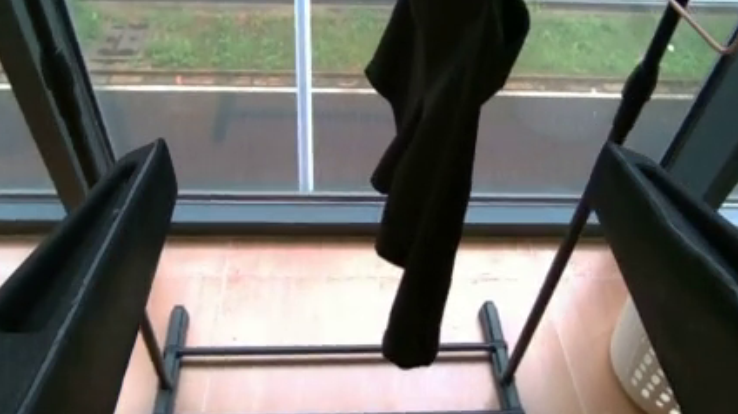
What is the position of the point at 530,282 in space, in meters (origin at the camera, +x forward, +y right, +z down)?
(1.136, 0.314, 0.148)

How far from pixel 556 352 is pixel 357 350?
35.5 cm

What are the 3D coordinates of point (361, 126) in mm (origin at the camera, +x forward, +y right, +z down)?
(1163, -17, -165)

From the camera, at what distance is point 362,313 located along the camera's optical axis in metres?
1.041

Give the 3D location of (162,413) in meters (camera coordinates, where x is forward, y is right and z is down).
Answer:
(0.887, -0.323, 0.323)

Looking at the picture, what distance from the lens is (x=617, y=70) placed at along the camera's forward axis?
111.7 centimetres

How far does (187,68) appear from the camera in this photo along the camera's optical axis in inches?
41.05

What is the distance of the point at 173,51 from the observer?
1.015 m

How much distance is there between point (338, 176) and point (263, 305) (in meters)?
0.339

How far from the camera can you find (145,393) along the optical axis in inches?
36.04

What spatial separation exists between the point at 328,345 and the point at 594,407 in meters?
0.454

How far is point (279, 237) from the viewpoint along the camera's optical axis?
3.796ft

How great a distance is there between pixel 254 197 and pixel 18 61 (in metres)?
0.501

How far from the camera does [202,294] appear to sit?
104.4 cm

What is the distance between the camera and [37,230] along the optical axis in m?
1.202

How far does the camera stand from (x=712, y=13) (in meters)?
1.032

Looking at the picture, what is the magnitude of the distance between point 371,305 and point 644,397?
48.1cm

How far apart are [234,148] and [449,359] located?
23.47 inches
